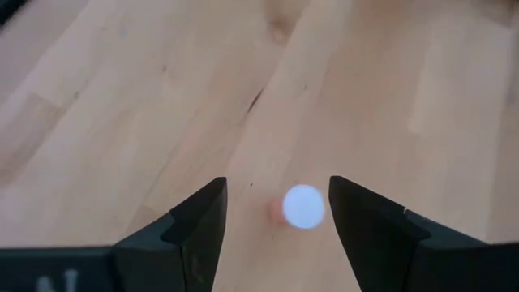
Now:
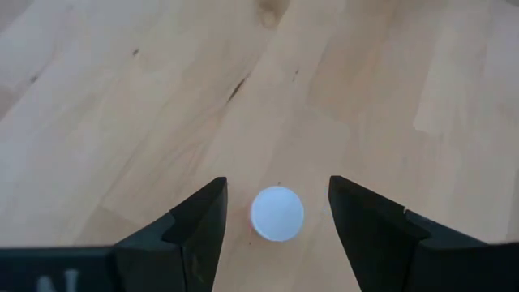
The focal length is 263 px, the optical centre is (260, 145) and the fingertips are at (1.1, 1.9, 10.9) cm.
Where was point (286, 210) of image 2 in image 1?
[311, 204]
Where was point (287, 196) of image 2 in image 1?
[311, 193]
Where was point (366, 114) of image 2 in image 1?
[366, 120]
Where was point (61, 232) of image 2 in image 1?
[111, 227]
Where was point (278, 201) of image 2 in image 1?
[304, 197]
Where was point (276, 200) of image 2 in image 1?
[302, 197]
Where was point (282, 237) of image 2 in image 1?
[303, 230]
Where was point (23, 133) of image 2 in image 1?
[71, 143]
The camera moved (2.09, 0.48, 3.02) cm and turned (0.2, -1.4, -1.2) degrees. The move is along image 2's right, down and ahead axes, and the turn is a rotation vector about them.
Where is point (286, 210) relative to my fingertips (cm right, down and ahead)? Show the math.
Match in image 1: (311, 204)
Lens distortion: small
With the camera's turn undone = (311, 204) rotated by (-0.2, 1.4, 1.2) degrees = (316, 206)
Parallax in x = 316 − 286 = 30 px
Pixels from centre = 316 − 260 = 56 px
Depth = (focal length × move right − pixels from centre × move ahead) / parallax = (263 × 2.09 − 56 × 3.02) / 30 = (549.67 − 169.12) / 30 = 380.55 / 30 = 12.7 cm
Right of the camera = (x − centre x) × depth / focal length = (286 − 260) × 12.7 / 263 = 1.3 cm
Down from the camera = (y − centre y) × depth / focal length = (210 − 145) × 12.7 / 263 = 3.1 cm
Offset = (right, down, depth) − fingertips = (1.3, 3.1, 12.7) − (1.1, 1.9, 10.9) = (0.2, 1.2, 1.8) cm
Between the fingers? no
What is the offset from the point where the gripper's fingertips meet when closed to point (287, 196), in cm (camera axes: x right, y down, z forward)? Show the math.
Match in image 1: (311, 193)
Lens distortion: small
With the camera's turn undone = (311, 193) rotated by (-0.2, 1.4, 1.2) degrees = (317, 195)
Parallax in x = 317 − 287 = 30 px
Pixels from centre = 317 − 260 = 57 px
Depth = (focal length × move right − pixels from centre × move ahead) / parallax = (263 × 2.09 − 57 × 3.02) / 30 = (549.67 − 172.14) / 30 = 377.53 / 30 = 12.6 cm
Right of the camera = (x − centre x) × depth / focal length = (287 − 260) × 12.6 / 263 = 1.3 cm
Down from the camera = (y − centre y) × depth / focal length = (196 − 145) × 12.6 / 263 = 2.4 cm
Offset = (right, down, depth) − fingertips = (1.3, 2.4, 12.6) − (1.1, 1.9, 10.9) = (0.2, 0.5, 1.7) cm
Between the fingers? maybe
